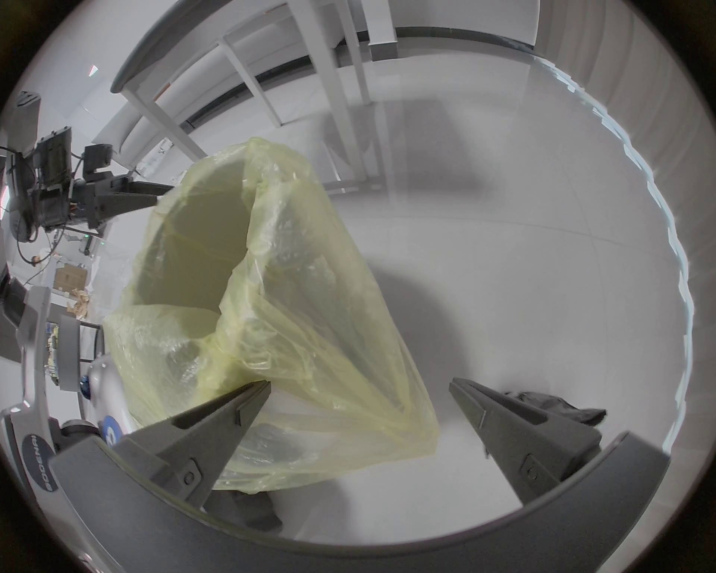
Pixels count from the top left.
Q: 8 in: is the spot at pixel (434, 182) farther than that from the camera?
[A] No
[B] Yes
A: B
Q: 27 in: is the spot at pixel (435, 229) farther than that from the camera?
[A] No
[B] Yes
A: A
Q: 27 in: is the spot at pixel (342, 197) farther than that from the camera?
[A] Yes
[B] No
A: B
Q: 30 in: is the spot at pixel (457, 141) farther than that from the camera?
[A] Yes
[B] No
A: B
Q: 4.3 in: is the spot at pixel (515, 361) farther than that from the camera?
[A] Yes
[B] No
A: A
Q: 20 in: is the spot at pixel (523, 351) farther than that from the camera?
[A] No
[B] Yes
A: A
